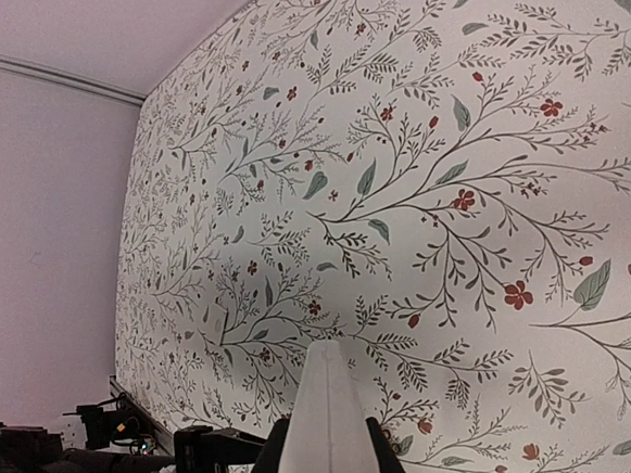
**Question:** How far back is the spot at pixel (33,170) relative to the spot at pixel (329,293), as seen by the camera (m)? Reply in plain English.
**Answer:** by 0.376 m

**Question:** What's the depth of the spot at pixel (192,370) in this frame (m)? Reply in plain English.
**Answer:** Somewhere near 0.480 m.

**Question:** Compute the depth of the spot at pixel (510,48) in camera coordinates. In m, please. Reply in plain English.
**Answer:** 0.225 m from the camera.

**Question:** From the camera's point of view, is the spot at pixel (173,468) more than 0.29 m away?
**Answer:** no

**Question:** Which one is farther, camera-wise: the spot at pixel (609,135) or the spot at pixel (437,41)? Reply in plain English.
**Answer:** The farther one is the spot at pixel (437,41).

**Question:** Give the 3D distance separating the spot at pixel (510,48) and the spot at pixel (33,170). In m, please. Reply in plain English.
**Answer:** roughly 0.943 m

